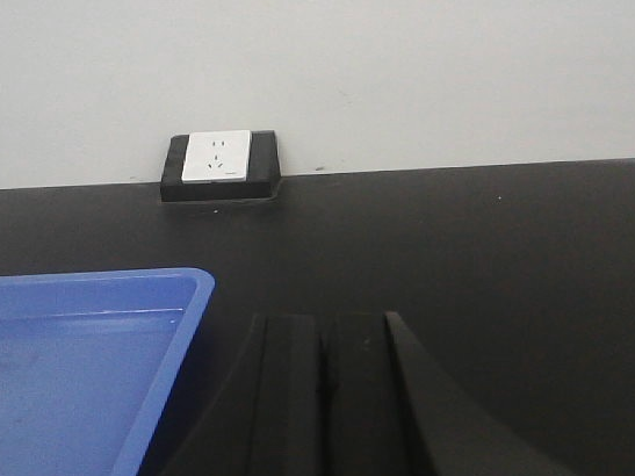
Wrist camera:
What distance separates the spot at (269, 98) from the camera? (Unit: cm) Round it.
Approximately 78 cm.
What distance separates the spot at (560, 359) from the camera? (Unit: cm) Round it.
Approximately 40 cm.
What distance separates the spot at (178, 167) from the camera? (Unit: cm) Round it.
Approximately 76 cm.
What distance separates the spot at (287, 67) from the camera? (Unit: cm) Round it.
Approximately 76 cm.
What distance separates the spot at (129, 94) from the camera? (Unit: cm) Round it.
Approximately 79 cm.
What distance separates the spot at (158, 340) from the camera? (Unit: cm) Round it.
Approximately 46 cm.
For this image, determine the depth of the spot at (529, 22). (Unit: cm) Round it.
Approximately 72 cm.
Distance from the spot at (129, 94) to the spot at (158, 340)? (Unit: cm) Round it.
Approximately 45 cm.
